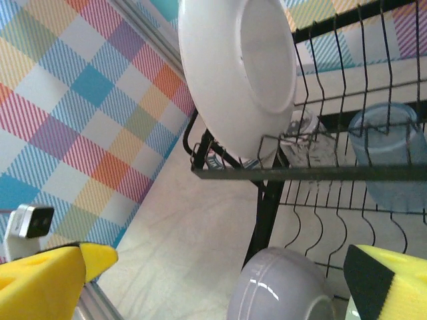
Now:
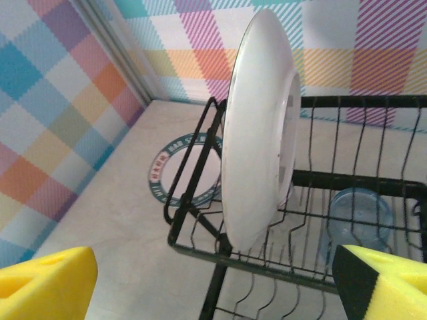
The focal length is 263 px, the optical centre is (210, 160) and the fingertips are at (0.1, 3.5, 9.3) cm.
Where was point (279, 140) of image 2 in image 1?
[241, 41]
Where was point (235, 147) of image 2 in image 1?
[190, 53]
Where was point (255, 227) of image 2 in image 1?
[247, 134]
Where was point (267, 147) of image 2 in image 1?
[228, 50]
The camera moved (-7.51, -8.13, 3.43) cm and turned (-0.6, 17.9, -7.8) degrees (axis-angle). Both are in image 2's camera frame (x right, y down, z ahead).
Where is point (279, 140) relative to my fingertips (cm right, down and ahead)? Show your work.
Match in image 1: (241, 41)
Lens distortion: small
Corrected for the turn = (241, 41) rotated by (0.6, -17.9, 7.8) degrees = (175, 37)
Parallax in x = 175 − 279 = -104 px
Pixels from centre = 175 − 210 = -35 px
Depth = (focal length × move right − pixels from centre × move ahead) / parallax = (263 × (-7.51) − (-35) × 3.43) / (-104) = (-1975.13 − (-120.05)) / (-104) = -1855.08 / (-104) = 17.8 cm
Right of the camera = (x − centre x) × depth / focal length = (279 − 210) × 17.8 / 263 = 4.7 cm
Down from the camera = (y − centre y) × depth / focal length = (140 − 160) × 17.8 / 263 = -1.4 cm
From the fingertips = (right, down, depth) − fingertips = (4.7, -1.4, 17.8) − (0.1, 3.5, 9.3) = (4.6, -4.9, 8.5) cm
Would the fingertips close on that exact spot? no
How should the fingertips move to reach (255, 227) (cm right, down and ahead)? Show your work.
Match in image 1: (247, 134)
Lens distortion: small
Corrected for the turn = (247, 134) rotated by (0.6, -17.9, 7.8) degrees = (168, 131)
Parallax in y = 131 − 227 = -96 px
Pixels from centre = 131 − 160 = -29 px
Depth = (focal length × move down − pixels from centre × move ahead) / parallax = (263 × (-8.13) − (-29) × 3.43) / (-96) = (-2138.19 − (-99.47)) / (-96) = -2038.72 / (-96) = 21.2 cm
Right of the camera = (x − centre x) × depth / focal length = (255 − 210) × 21.2 / 263 = 3.6 cm
Down from the camera = (y − centre y) × depth / focal length = (227 − 160) × 21.2 / 263 = 5.4 cm
From the fingertips = (right, down, depth) − fingertips = (3.6, 5.4, 21.2) − (0.1, 3.5, 9.3) = (3.5, 1.9, 11.9) cm
Would the fingertips close on that exact spot? no
